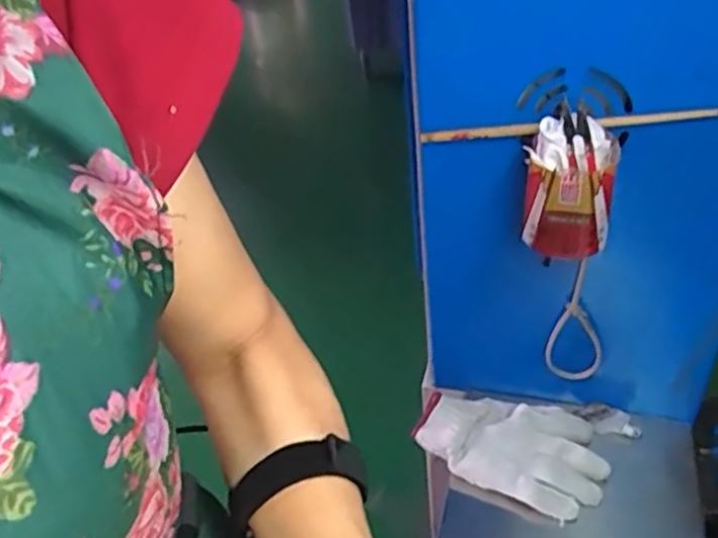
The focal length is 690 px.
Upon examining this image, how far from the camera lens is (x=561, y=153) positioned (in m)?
0.52

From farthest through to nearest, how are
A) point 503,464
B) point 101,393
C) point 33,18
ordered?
point 503,464 > point 101,393 > point 33,18

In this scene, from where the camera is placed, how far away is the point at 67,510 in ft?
0.68

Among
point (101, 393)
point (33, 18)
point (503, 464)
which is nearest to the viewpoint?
point (33, 18)

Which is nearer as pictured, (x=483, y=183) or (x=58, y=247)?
(x=58, y=247)

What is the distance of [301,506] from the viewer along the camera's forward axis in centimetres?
34.0

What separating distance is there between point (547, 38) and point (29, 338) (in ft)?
2.59

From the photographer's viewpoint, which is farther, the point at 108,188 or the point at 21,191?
the point at 108,188

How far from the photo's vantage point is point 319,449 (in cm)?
36.3

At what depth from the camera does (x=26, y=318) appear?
204 millimetres

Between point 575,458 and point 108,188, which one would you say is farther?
point 575,458

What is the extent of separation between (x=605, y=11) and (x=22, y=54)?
2.296 ft

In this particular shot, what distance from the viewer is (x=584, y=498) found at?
2.167 feet

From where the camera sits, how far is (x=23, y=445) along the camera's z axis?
195 mm

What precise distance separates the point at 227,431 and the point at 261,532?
0.205 ft

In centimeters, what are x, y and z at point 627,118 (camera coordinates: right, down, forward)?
(20.8, -11.7, 53.9)

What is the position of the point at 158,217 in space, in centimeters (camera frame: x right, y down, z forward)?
(-7.1, -1.8, 24.4)

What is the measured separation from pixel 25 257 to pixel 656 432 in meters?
0.68

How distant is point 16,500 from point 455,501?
58.4 centimetres

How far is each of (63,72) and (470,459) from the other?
57.5 cm

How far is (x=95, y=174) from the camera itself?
22.2 centimetres

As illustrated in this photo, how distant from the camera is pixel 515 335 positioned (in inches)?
29.78

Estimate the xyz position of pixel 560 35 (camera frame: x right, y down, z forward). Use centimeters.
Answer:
(24.2, -28.0, 83.2)
